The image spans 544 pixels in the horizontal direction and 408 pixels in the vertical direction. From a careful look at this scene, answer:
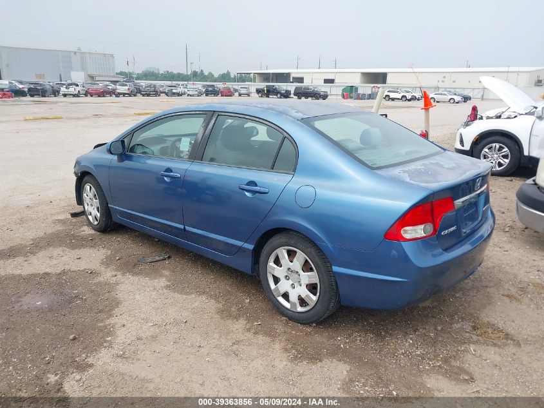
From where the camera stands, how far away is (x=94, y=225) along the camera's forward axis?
5.19 meters

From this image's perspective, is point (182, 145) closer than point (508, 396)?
No

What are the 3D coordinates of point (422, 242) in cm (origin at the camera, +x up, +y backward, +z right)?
(-24, -271, 94)

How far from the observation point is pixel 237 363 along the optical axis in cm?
284

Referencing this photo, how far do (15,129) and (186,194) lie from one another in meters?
14.3

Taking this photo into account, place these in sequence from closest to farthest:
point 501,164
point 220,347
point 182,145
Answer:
point 220,347 → point 182,145 → point 501,164

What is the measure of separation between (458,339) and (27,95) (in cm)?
5355

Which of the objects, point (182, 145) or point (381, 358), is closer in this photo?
point (381, 358)

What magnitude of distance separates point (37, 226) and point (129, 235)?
4.22 feet

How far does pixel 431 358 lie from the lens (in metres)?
2.89

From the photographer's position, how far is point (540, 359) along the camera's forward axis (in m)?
2.86

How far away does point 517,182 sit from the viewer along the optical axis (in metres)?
7.85

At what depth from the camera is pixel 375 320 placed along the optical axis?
132 inches

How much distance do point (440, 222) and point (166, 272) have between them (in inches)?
101

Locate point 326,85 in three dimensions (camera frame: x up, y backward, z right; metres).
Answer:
(18.64, -68.31, 8.61)

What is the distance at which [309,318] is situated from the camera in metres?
3.16

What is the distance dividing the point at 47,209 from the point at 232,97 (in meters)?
49.4

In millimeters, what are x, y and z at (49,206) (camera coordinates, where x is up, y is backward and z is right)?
(-37, -6285, -3225)

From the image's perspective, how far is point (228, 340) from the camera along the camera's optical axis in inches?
122

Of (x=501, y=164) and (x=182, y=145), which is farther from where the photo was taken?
(x=501, y=164)

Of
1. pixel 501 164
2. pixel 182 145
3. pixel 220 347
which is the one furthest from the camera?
pixel 501 164

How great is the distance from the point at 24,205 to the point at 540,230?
6.57m

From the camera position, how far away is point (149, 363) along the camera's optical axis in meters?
2.85
